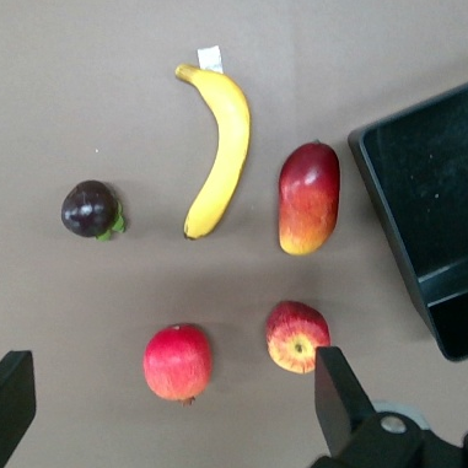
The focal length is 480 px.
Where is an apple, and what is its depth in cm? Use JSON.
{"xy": [297, 328], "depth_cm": 49.6}
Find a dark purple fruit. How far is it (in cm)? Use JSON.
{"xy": [90, 205], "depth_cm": 49.8}
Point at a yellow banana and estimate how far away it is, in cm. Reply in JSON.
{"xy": [221, 93], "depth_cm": 49.5}
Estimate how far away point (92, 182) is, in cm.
52.0
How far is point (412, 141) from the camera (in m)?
0.517
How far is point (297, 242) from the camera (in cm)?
49.4
